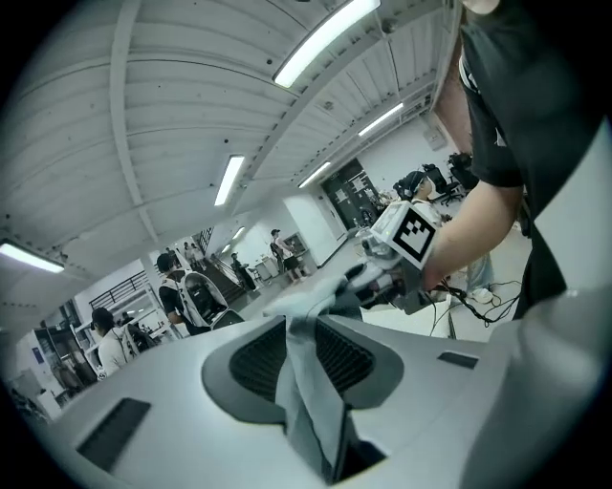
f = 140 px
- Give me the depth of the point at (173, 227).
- about 2788 millimeters
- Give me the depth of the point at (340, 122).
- about 2593 millimeters
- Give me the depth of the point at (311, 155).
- about 3485 millimeters
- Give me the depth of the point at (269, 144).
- about 2142 millimeters
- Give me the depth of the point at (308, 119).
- about 2115 millimeters
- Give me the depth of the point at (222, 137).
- about 1562 millimeters
